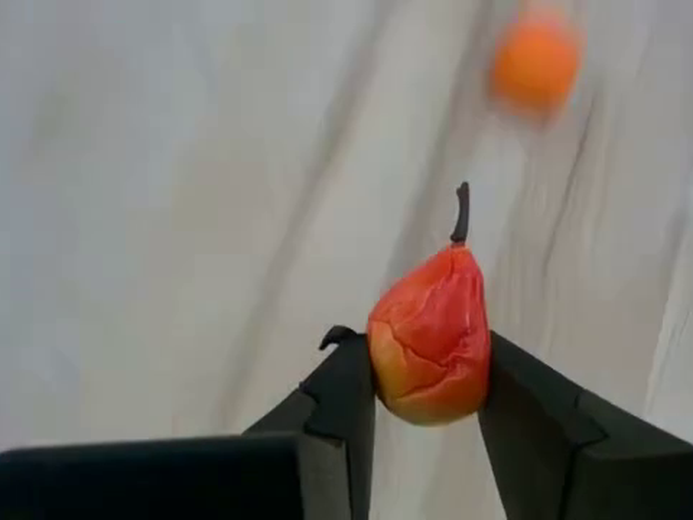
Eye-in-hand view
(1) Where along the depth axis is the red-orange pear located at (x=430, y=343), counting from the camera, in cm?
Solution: 9.1 cm
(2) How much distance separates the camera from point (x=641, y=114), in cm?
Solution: 23.2 cm
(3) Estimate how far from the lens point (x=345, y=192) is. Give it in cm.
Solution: 20.7 cm
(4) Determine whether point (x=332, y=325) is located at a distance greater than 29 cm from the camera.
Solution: Nope
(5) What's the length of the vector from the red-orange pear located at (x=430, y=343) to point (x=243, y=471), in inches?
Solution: 2.4 in
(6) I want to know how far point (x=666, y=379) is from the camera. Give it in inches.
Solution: 8.5 in
